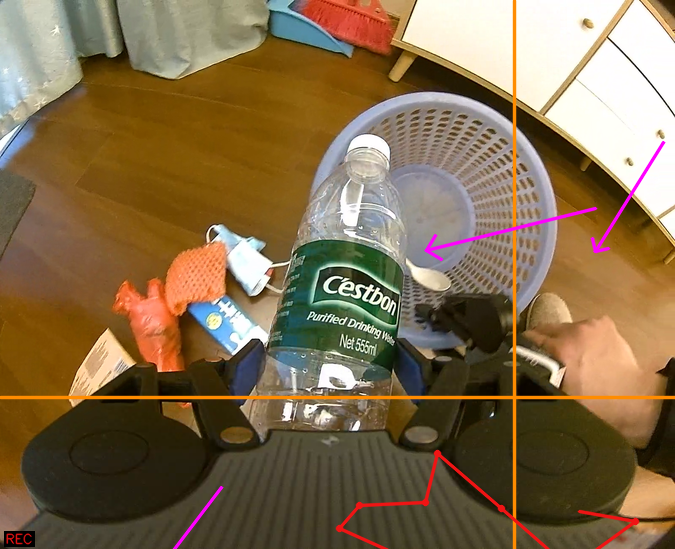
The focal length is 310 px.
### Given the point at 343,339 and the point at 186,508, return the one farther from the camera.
the point at 343,339

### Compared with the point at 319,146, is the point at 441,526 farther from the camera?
no

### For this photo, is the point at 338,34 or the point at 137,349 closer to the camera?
the point at 137,349

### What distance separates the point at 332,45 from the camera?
0.658 m

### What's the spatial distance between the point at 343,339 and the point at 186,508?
0.087 m

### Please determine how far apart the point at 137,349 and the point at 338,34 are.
0.848 m

